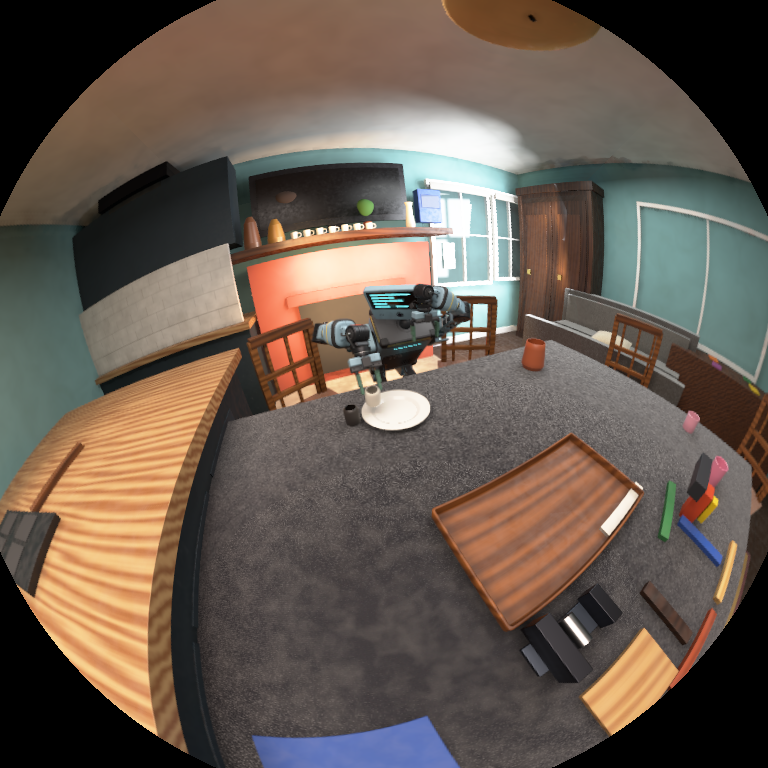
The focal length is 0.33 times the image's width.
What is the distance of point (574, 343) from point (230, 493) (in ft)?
8.923

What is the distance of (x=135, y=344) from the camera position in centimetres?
160.9

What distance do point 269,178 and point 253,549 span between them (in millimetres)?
2965

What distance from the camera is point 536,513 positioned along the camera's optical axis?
489 mm

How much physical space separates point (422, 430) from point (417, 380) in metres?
0.355

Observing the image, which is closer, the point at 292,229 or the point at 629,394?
the point at 629,394

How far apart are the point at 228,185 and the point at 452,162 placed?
2.808 metres

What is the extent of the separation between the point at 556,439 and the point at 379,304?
1.009m

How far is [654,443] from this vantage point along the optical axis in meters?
0.544

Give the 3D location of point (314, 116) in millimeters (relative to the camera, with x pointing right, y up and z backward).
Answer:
(-597, 2298, -1226)

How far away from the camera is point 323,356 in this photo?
2578 mm

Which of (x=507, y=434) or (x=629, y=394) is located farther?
(x=629, y=394)

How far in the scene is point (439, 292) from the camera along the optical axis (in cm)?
104.9

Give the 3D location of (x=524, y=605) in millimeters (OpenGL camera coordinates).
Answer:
(276, -435, -303)

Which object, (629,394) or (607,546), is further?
(629,394)

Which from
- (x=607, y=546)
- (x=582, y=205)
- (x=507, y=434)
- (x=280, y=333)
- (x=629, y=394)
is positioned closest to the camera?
(x=607, y=546)

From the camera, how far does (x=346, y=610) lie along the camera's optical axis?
1.170 ft

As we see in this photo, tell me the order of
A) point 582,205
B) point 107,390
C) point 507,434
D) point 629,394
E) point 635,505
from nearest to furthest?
point 635,505 < point 507,434 < point 629,394 < point 107,390 < point 582,205

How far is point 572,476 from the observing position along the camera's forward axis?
1.815 ft

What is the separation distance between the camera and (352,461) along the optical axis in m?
0.745

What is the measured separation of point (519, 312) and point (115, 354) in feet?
17.589

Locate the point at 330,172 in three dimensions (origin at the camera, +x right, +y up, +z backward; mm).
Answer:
(-565, 2233, -1968)

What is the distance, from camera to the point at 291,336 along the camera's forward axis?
242.5 cm
